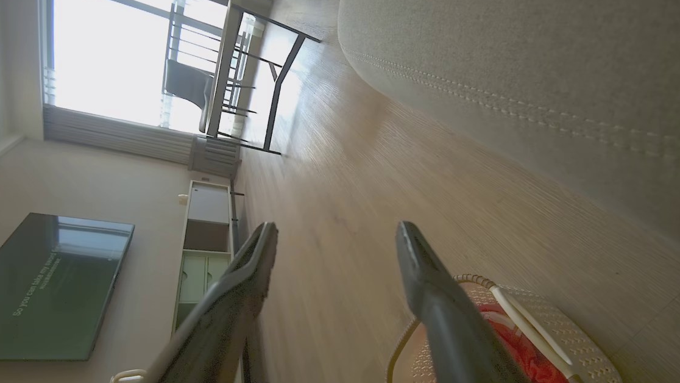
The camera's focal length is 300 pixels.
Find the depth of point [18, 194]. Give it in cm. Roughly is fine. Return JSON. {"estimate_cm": 238}
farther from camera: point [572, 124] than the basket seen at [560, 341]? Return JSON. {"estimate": false}
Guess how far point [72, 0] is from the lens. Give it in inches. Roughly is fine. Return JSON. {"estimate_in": 107}
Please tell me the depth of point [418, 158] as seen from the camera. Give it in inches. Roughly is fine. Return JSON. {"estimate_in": 29}
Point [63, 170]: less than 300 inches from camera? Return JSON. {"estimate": true}
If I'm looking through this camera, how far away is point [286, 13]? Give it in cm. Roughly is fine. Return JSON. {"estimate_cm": 226}
